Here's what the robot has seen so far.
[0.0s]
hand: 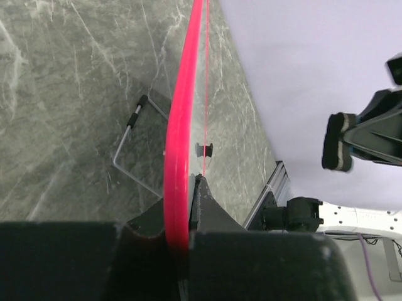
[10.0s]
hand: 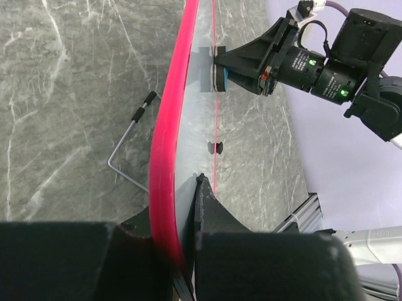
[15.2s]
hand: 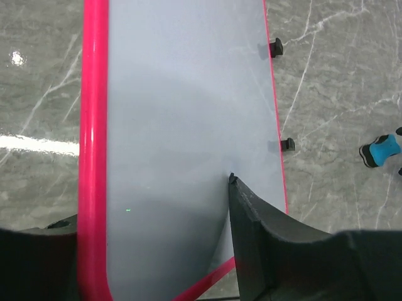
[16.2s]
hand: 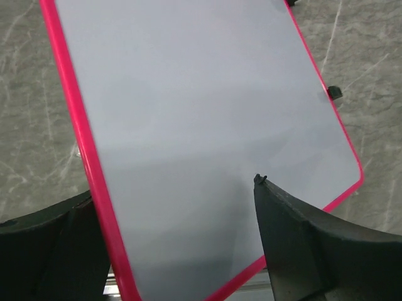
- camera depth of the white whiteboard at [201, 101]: 16.7 centimetres.
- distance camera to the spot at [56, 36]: 12.2 centimetres.
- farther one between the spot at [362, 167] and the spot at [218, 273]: The spot at [362, 167].
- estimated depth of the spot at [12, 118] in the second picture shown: 28.6 centimetres.
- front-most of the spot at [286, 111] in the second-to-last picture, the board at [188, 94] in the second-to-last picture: The board at [188, 94] in the second-to-last picture.
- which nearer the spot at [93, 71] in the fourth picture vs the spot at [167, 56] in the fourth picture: The spot at [93, 71] in the fourth picture.
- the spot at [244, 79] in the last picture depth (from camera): 20.3 centimetres.
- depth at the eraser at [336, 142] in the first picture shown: 29.0 centimetres.
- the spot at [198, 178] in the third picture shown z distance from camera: 13.4 centimetres.
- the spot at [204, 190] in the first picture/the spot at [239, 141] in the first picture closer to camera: The spot at [204, 190] in the first picture.
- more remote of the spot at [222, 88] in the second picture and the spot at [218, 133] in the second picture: The spot at [218, 133] in the second picture.
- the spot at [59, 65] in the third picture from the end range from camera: 32.8 centimetres.
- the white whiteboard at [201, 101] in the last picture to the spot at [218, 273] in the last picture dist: 10.7 centimetres.
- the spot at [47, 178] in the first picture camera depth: 27.8 centimetres.
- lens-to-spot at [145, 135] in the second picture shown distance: 40.8 centimetres.
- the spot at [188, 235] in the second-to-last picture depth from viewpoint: 12.2 centimetres.
